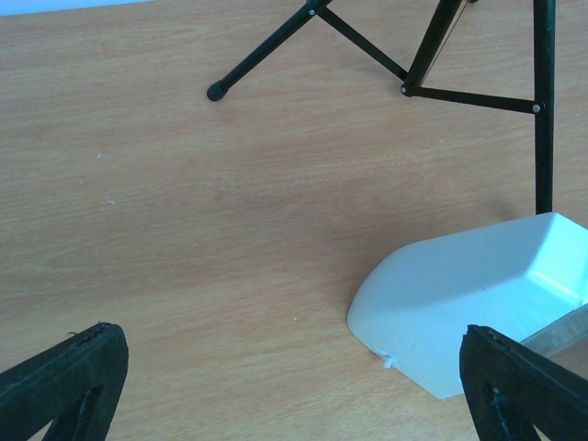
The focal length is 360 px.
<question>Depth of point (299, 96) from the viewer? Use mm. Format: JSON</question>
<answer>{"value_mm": 436}</answer>
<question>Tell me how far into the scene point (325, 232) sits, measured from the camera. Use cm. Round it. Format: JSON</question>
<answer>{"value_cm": 37}</answer>
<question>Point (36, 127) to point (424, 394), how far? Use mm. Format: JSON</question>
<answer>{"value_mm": 488}</answer>
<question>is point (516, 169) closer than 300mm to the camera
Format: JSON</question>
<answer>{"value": false}</answer>
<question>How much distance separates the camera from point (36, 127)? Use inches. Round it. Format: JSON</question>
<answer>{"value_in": 16}</answer>
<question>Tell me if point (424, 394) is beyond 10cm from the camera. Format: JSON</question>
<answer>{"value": true}</answer>
